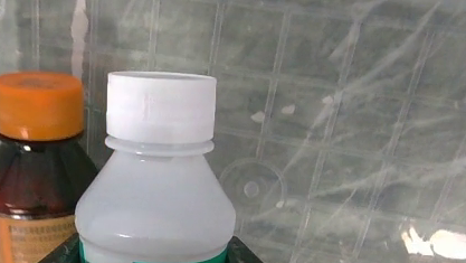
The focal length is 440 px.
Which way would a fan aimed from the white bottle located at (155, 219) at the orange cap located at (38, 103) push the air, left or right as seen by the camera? left
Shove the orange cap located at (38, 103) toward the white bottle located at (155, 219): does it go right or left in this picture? right
